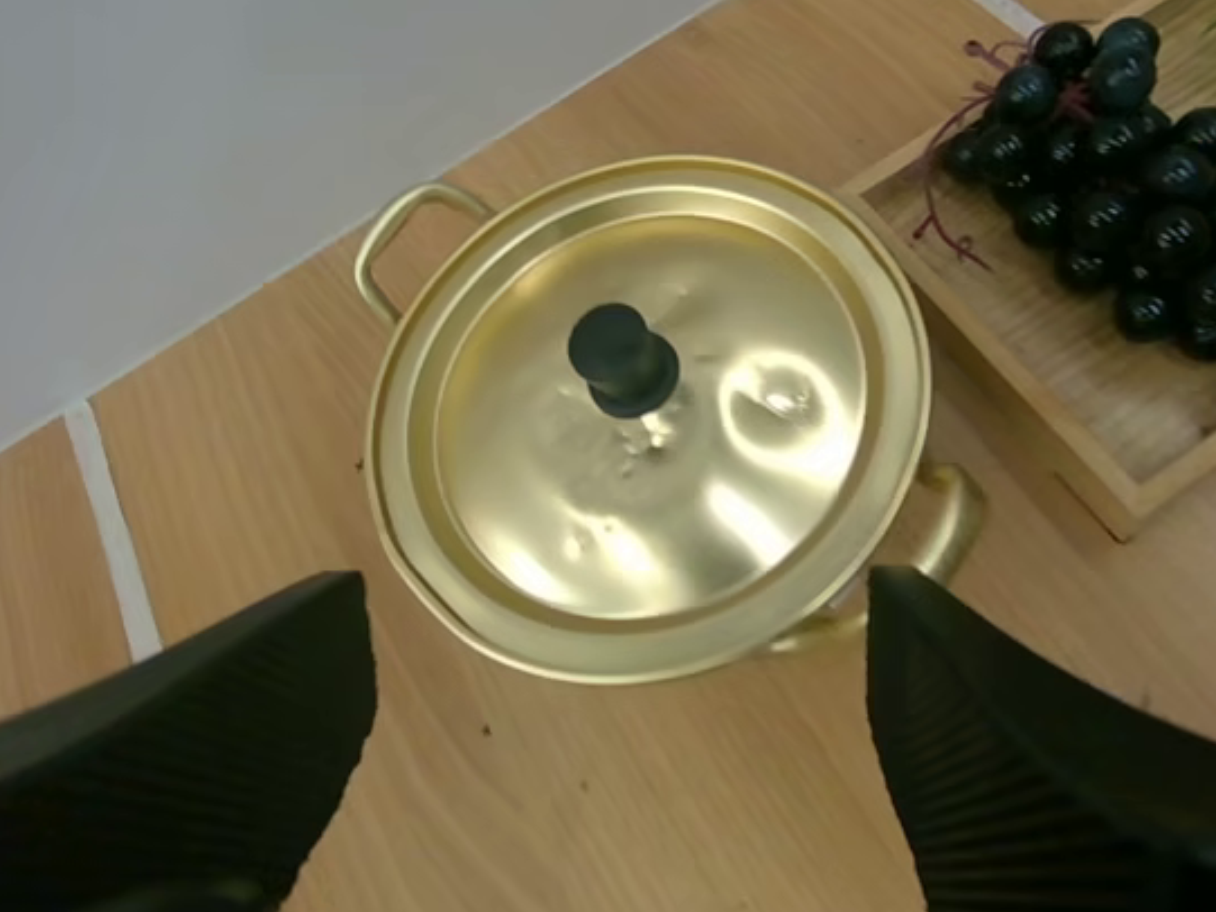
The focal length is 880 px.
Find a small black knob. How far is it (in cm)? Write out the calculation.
Position in the image: (623, 358)
Opposite edges: (578, 320), (664, 405)
Size in the image = sqrt((664 - 578)^2 + (405 - 320)^2) = 121 px
True size: about 3.4 cm
Distance from the camera = focal length * true size / size in the image = 880 * 3.4 / 121 = 24.7 cm
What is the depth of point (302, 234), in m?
0.40
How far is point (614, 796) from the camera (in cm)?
28.0
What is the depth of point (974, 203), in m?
0.34
